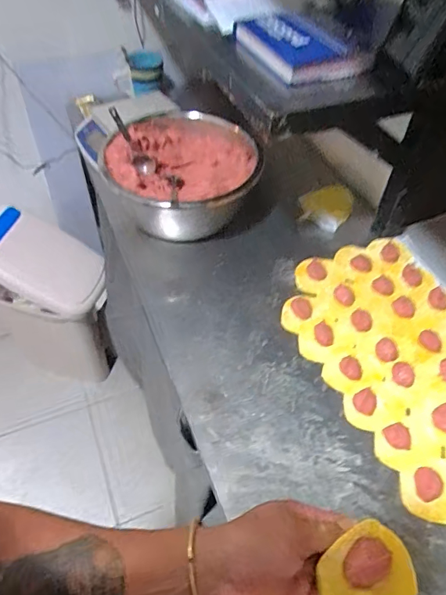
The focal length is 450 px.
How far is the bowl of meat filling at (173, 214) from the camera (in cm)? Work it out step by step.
Opposite edges: (100, 172), (262, 172)
Physical size ≈ 30.8 cm
Size in the image = 262 − 100 = 162 px
Depth = focal length × physical size ÷ size in the image = 450 × 30.8 ÷ 162 = 85.6 cm
